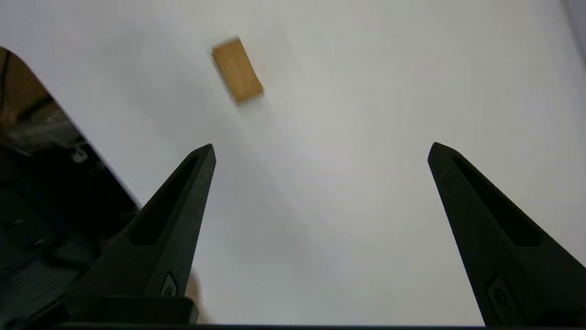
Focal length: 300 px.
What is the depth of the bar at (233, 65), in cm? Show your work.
Physical span ≈ 6.6 cm
Edge pixels: (222, 42), (250, 100)
Apparent span = sqrt((250 - 222)^2 + (100 - 42)^2) = 64 px
Depth = focal length * physical span / apparent span = 300 * 6.6 / 64 = 30.9 cm
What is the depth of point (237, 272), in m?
0.40
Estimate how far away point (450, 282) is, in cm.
44.4
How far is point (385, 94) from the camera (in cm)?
39.5
